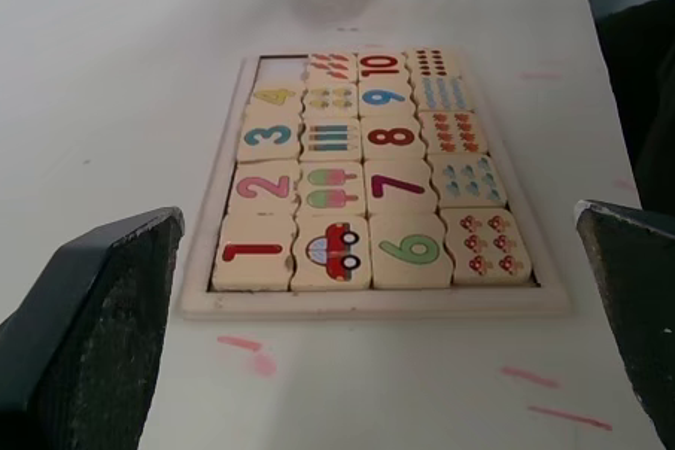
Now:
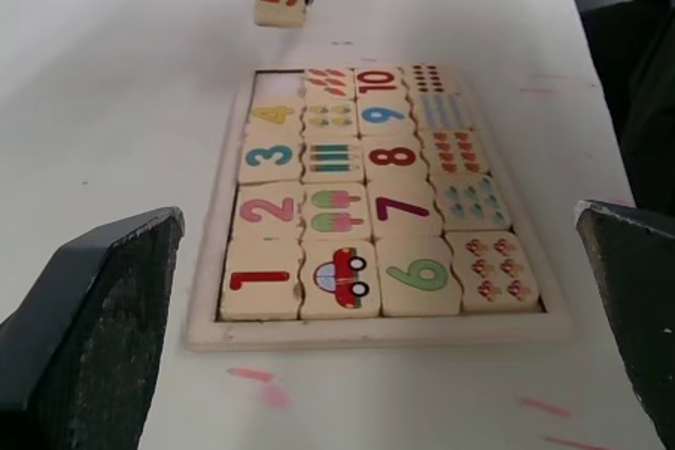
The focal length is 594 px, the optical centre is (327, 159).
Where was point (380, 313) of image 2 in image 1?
[370, 286]
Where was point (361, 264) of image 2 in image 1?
[353, 238]
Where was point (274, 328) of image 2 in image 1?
[265, 298]
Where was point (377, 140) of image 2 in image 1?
[377, 121]
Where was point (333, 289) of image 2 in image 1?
[324, 262]
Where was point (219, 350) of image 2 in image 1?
[210, 319]
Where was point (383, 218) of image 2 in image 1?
[378, 195]
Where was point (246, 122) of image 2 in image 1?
[247, 104]
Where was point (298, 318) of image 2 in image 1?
[289, 289]
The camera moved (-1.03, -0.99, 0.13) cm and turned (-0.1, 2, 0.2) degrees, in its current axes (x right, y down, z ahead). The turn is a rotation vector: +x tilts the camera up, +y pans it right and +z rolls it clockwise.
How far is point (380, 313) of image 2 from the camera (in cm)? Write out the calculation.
Same point in image 1: (370, 286)
Lens distortion: small
Without the rotation = (370, 286) rotated by (0.1, -2, -0.2) degrees = (350, 285)
Shift in x = 350 − 380 = -30 px
Pixels from centre = 350 − 327 = 23 px
Depth = (focal length × move right − pixels from centre × move ahead) / shift = (594 × (-1.03) − 23 × 0.13) / (-30) = (-611.82 − 2.99) / (-30) = -614.81 / (-30) = 20.5 cm
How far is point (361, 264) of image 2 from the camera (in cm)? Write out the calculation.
Same point in image 1: (353, 238)
Lens distortion: small
Without the rotation = (353, 238) rotated by (0.1, -2, -0.2) degrees = (333, 237)
Shift in x = 333 − 361 = -28 px
Pixels from centre = 333 − 327 = 6 px
Depth = (focal length × move right − pixels from centre × move ahead) / shift = (594 × (-1.03) − 6 × 0.13) / (-28) = (-611.82 − 0.78) / (-28) = -612.6 / (-28) = 21.9 cm
